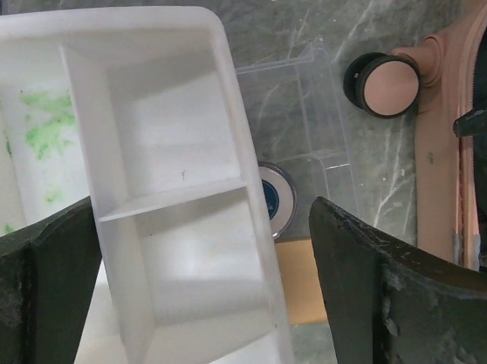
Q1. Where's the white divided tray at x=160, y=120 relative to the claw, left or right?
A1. left

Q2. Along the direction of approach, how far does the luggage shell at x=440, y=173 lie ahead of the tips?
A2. 0.100 m

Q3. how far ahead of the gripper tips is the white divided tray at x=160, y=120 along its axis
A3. 0.040 m

